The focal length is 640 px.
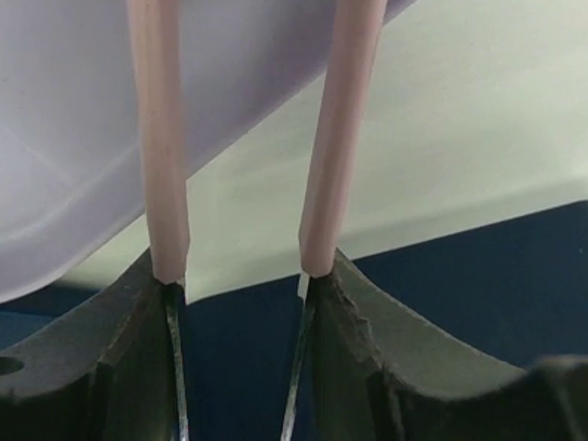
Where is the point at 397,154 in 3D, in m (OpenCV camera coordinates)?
(0.029, -0.019, 0.183)

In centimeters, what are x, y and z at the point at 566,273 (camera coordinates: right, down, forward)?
(9.0, 1.7, 22.1)

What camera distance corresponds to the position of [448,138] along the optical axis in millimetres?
186

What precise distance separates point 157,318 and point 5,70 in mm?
57

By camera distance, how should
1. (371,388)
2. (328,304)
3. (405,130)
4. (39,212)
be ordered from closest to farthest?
(371,388) → (328,304) → (39,212) → (405,130)

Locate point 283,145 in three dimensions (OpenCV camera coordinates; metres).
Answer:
(-0.003, -0.019, 0.162)

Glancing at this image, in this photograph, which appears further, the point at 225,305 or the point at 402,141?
the point at 225,305

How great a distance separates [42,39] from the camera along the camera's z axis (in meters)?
0.114

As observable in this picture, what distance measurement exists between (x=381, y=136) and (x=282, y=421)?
0.081 metres

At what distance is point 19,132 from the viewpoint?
4.98 inches

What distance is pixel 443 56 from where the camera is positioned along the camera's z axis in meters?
0.160

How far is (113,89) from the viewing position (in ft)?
0.418

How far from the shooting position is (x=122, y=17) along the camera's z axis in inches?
4.60

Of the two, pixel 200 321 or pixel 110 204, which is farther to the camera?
pixel 200 321

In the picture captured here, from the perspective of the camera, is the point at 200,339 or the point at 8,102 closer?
the point at 8,102

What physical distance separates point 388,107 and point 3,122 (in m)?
0.094

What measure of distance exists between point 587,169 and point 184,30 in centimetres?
16.4

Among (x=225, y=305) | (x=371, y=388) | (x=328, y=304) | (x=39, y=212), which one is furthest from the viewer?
(x=225, y=305)

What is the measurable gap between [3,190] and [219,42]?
5.7 centimetres

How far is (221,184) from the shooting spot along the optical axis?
164mm

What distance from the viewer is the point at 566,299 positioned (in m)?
0.213

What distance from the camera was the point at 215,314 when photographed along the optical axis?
197mm
